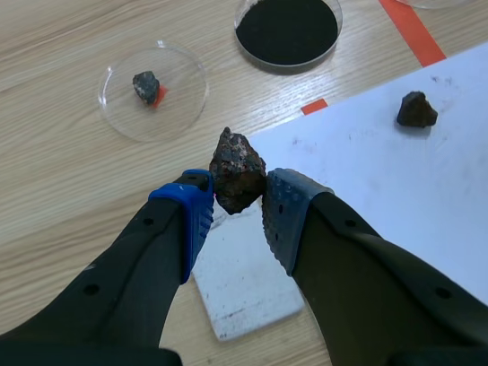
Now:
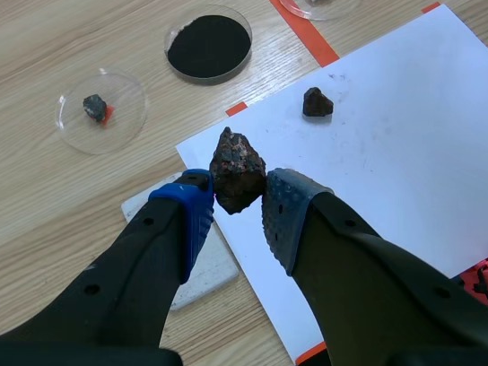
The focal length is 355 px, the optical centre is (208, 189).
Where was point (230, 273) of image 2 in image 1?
[294, 306]
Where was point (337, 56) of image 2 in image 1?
[444, 56]
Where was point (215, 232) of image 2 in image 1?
hidden
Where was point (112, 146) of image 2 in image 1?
[162, 134]
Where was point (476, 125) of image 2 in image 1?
out of view
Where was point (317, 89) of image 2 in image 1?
[421, 94]
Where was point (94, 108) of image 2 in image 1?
[146, 87]
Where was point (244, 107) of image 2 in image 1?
[324, 105]
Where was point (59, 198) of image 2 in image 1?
[96, 189]
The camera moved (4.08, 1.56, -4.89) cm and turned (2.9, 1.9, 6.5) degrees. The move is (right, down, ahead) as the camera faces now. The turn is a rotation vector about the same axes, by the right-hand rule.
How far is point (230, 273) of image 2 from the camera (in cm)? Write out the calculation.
Match in image 1: (294, 306)
Lens distortion: small
With the camera's turn undone = (294, 306) rotated by (-2.9, -1.9, -6.5) degrees = (297, 315)
Disparity in x = 297 - 230 = 67 px
Pixels from centre = 297 - 208 = 89 px
Depth = (focal length * move right - pixels from centre * move ahead) / disparity = (355 * 4.08 - 89 * (-4.89)) / 67 = (1448.4 - (-435.21)) / 67 = 1883.61 / 67 = 28.1 cm
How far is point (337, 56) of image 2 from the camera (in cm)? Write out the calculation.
Match in image 1: (444, 56)
Lens distortion: small
With the camera's turn undone = (444, 56) rotated by (-2.9, -1.9, -6.5) degrees = (408, 55)
Disparity in x = 408 - 337 = 71 px
Pixels from centre = 408 - 208 = 200 px
Depth = (focal length * move right - pixels from centre * move ahead) / disparity = (355 * 4.08 - 200 * (-4.89)) / 71 = (1448.4 - (-978)) / 71 = 2426.4 / 71 = 34.2 cm
